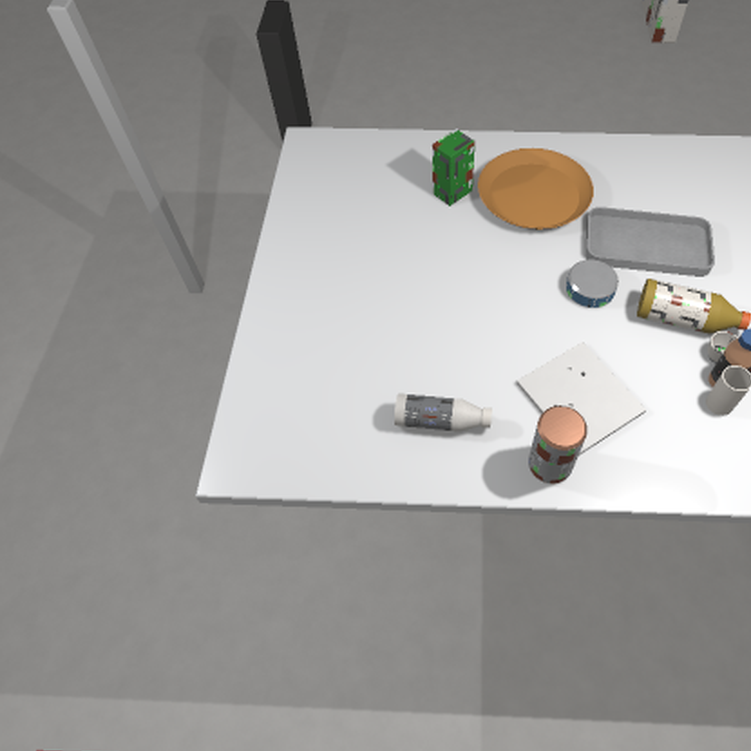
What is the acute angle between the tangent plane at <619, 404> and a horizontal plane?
0°.
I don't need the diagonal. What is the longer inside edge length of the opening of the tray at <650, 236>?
0.215 m.
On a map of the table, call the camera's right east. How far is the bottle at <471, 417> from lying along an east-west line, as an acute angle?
9°.
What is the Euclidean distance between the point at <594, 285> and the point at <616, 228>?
0.175 m.
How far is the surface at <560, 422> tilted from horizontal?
0°.
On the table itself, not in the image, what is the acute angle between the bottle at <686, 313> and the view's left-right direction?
20°.
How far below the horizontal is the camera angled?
58°.
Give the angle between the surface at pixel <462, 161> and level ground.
89°.
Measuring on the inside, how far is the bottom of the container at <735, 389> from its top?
0.071 m.
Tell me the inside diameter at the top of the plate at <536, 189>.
0.215 m.
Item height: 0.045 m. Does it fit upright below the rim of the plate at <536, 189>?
Nope.
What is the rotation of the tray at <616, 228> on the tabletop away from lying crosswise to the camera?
11°.
